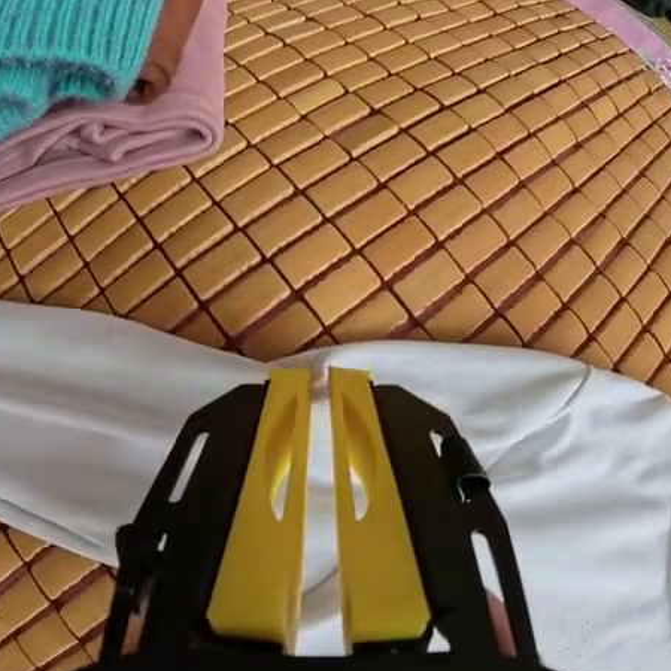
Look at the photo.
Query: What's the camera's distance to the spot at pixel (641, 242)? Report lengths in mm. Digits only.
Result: 264
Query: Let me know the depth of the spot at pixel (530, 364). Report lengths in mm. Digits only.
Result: 216
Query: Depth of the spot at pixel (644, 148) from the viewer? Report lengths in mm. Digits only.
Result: 298
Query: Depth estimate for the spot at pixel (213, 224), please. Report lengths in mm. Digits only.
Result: 240
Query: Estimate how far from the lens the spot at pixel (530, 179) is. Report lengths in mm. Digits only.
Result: 269
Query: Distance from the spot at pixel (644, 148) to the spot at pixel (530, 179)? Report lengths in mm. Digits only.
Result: 156
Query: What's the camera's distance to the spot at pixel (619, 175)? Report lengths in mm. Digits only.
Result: 282
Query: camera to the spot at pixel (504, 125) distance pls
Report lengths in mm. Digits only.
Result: 278
